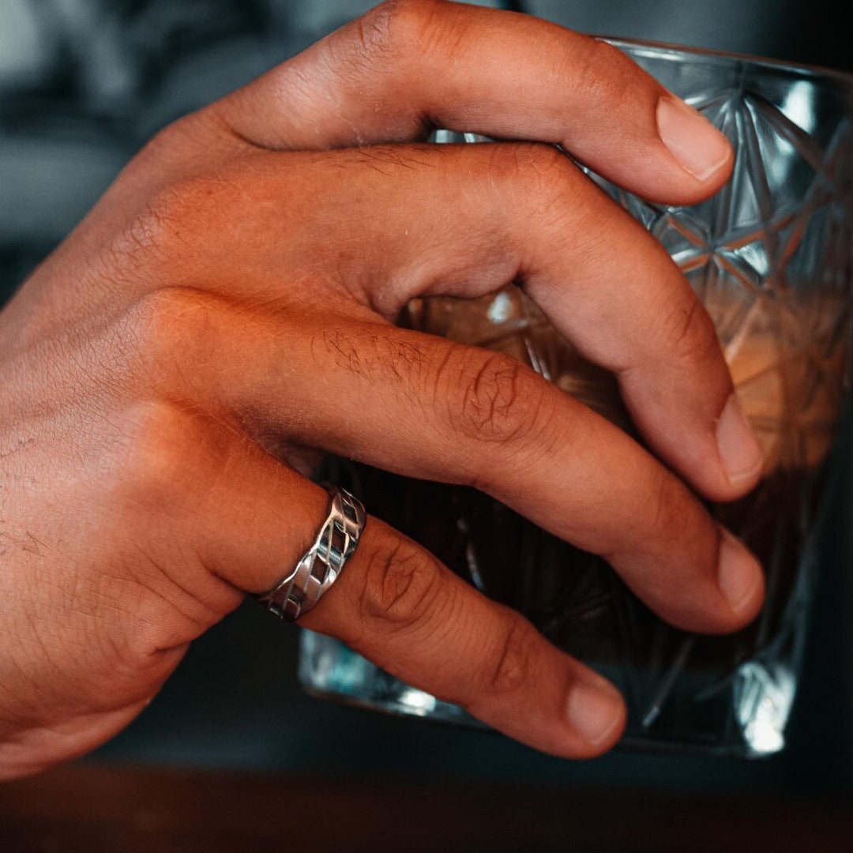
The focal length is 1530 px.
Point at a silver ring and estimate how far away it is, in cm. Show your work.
Location: (320, 558)
Endpoints: (280, 618), (358, 499)
Apparent size = sqrt((358 - 280)**2 + (618 - 499)**2) = 142 px
Real size ~ 1.9 cm
Depth = focal length * real size / apparent size = 1530 * 1.9 / 142 = 20.5 cm
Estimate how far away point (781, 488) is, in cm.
22.6
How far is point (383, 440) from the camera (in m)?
0.20
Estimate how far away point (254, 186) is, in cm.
20.7
